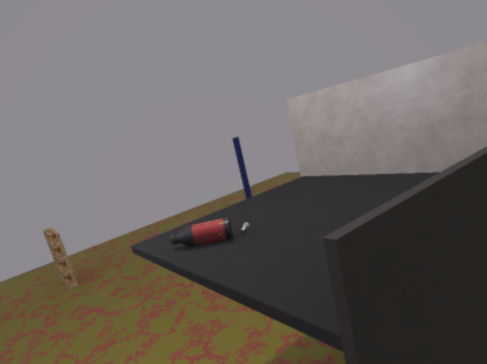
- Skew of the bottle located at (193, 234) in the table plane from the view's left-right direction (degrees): 1 deg
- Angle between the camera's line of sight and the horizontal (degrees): 10 deg
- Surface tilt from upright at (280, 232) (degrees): 90 deg
